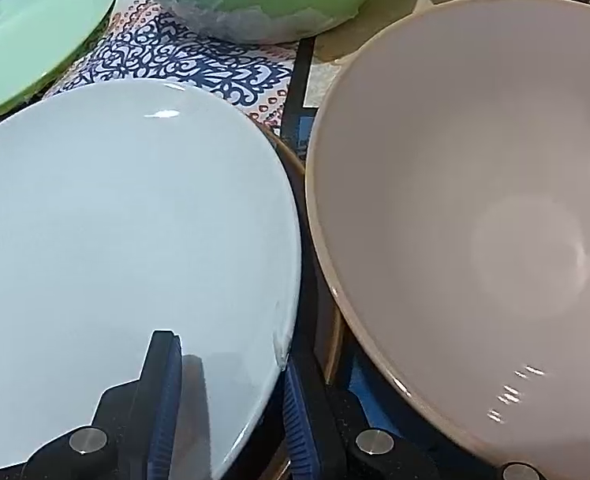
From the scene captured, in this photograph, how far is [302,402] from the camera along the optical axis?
0.088m

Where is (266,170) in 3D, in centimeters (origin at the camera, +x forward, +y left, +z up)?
(13.8, 0.8, 2.0)

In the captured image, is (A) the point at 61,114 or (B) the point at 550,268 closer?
(B) the point at 550,268

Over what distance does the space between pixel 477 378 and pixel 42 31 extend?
13.93 inches

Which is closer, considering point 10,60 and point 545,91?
point 545,91

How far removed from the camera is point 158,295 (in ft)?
0.447

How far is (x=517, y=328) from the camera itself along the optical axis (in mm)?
133

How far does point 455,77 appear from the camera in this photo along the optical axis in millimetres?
149

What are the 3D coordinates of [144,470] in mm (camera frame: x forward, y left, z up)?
(68, 23, -37)

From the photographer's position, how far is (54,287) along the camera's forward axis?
148 mm

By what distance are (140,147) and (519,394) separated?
0.473 ft

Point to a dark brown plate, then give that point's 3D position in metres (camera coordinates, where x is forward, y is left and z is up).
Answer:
[300, 340], at (0.109, -0.002, -0.023)

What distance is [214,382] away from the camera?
0.113m

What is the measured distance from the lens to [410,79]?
145 millimetres

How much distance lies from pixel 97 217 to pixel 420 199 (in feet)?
0.350

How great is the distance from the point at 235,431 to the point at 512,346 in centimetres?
8.2

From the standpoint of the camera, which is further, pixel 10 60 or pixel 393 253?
pixel 10 60

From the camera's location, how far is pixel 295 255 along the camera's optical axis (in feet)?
0.395
